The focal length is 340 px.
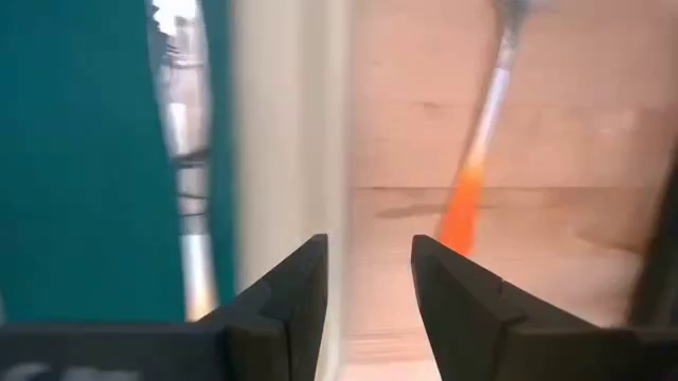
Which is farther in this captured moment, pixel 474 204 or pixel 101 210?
pixel 474 204

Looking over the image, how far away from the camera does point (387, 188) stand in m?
0.191

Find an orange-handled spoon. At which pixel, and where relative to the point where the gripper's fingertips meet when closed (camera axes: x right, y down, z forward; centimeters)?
(477,159), offset (6.8, -3.6, 8.4)

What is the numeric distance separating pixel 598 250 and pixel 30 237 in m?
0.328

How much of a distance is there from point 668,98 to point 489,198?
12.0 cm

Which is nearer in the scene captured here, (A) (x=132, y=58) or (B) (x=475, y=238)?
(A) (x=132, y=58)

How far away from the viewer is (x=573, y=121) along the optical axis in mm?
195

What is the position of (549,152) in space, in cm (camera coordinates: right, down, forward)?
(12.3, -2.1, 19.9)

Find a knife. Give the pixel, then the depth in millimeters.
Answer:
(185, 159), 168 millimeters

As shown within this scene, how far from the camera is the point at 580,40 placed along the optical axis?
0.183 meters

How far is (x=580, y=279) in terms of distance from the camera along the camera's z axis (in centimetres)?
22.7

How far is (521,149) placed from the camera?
0.643 ft

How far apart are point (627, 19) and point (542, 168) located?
89 mm

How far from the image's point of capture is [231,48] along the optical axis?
0.157 m

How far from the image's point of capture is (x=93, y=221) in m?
0.170

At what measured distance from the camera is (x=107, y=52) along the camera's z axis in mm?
152

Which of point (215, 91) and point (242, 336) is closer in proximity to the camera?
point (242, 336)

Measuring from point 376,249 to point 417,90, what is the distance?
0.091m

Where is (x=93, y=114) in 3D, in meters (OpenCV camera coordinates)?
(-0.114, -0.035, 0.158)
